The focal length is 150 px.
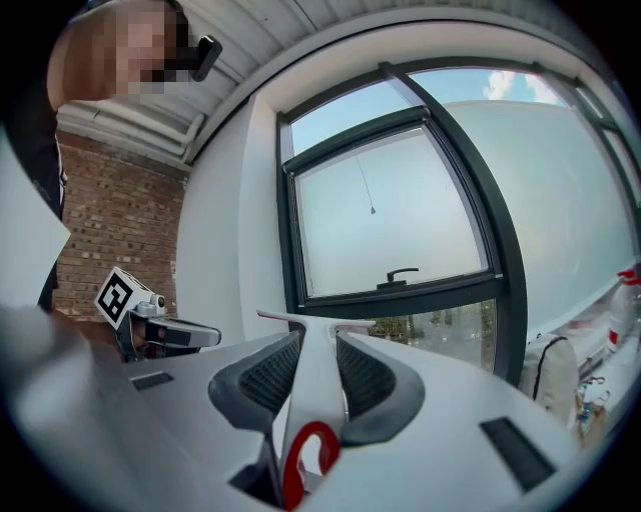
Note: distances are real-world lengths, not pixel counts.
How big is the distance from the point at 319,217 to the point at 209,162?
987 millimetres

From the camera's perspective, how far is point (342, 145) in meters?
0.674

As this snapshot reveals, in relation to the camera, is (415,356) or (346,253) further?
(346,253)

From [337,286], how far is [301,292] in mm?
170

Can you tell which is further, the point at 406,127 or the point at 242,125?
the point at 242,125

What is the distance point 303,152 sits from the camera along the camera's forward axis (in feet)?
2.540

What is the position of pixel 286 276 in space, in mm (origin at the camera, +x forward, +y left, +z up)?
(720, 159, -92)

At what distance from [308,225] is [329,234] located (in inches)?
5.50

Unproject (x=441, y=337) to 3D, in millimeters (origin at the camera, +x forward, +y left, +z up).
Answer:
(481, -505, -332)

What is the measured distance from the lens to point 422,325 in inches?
20.53

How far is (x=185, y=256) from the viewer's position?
0.874 meters

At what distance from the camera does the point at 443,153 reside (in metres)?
0.479

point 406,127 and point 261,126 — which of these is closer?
point 406,127

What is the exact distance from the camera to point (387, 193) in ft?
2.076

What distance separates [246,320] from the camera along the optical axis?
0.500 meters

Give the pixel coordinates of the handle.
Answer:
[313,385]

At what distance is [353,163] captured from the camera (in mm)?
732

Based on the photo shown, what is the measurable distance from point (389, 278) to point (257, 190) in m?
0.735
